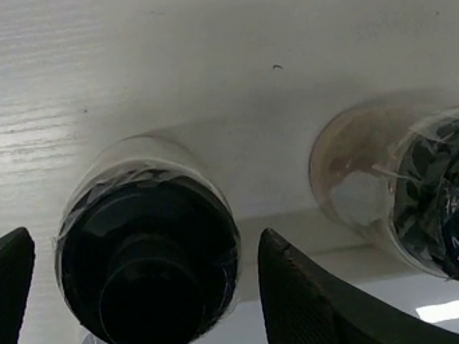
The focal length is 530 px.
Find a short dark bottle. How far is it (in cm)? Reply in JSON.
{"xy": [150, 242], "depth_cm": 13.6}
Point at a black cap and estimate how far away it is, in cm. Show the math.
Pixel: (153, 300)
Edge pixels: (101, 295), (202, 295)
Apparent size = 202 - 101 = 101 px
True size ~ 2.4 cm
Distance from the camera = focal length * true size / apparent size = 530 * 2.4 / 101 = 12.6 cm
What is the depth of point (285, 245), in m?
0.130
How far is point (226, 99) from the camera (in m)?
0.259
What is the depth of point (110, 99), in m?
0.257
